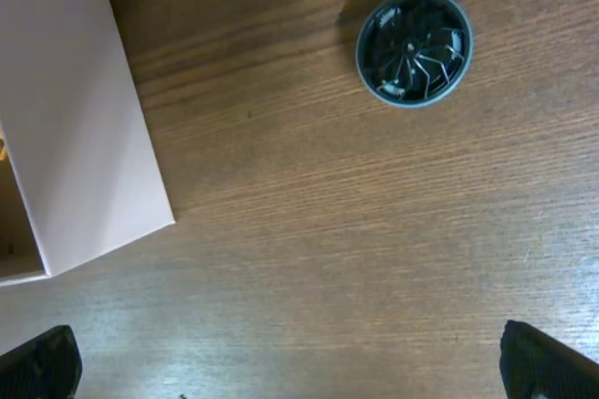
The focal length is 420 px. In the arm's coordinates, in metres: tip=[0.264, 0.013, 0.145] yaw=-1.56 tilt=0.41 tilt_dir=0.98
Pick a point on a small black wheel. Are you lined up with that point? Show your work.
Small black wheel: pixel (414, 44)
Going straight down, the gripper lands at: (371, 205)
Offset right in the picture ≈ 0.020 m
Offset up in the picture ≈ 0.083 m
Picture right, in the arm's axes = (cos(yaw), sin(yaw)) = (cos(-1.56), sin(-1.56)) = (0.011, -1.000)
Picture up, in the arm's axes = (-sin(yaw), cos(yaw)) = (1.000, 0.011)
Move = offset right · picture right + offset up · picture up = 0.020 · (0.011, -1.000) + 0.083 · (1.000, 0.011) = (0.083, -0.019) m
New position = tip + move = (0.264, 0.013) + (0.083, -0.019) = (0.347, -0.006) m
Length of the move = √(0.083² + (-0.019)²) = 0.085 m
Lined up (within 0.02 m)? 0.085 ≥ 0.02, so no
